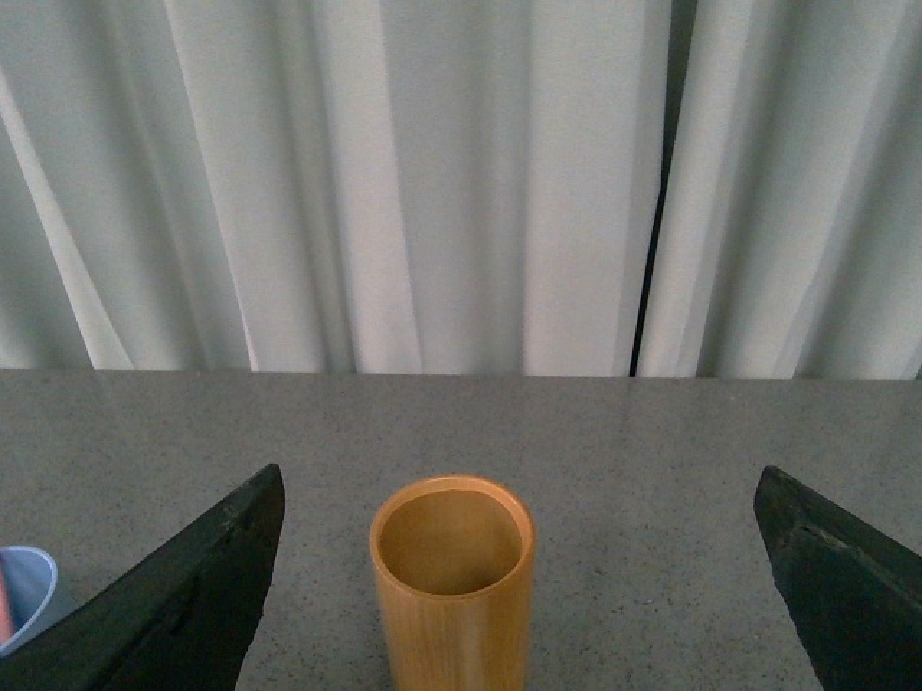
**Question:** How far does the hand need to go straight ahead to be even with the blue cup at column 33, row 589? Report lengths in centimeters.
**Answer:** 13.7 centimeters ahead.

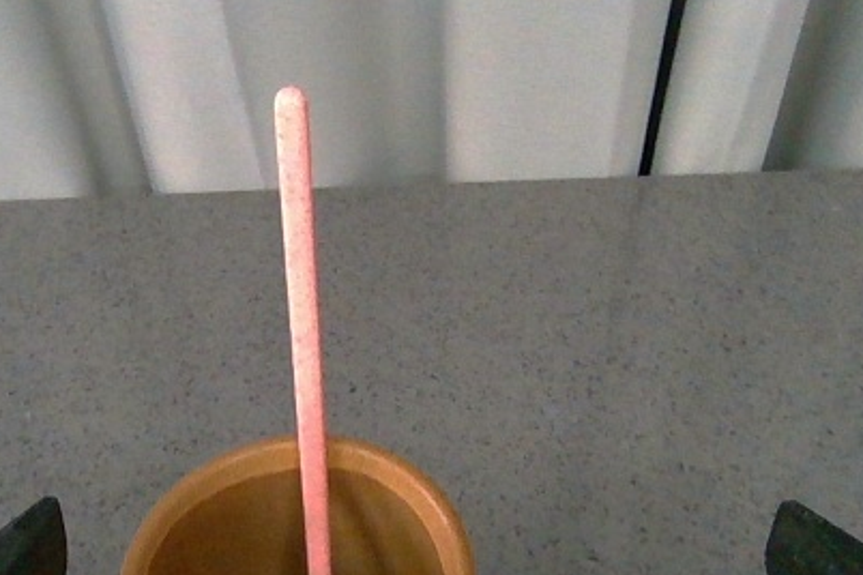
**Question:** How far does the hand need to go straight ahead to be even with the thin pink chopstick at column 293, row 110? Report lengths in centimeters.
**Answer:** 10.6 centimeters ahead.

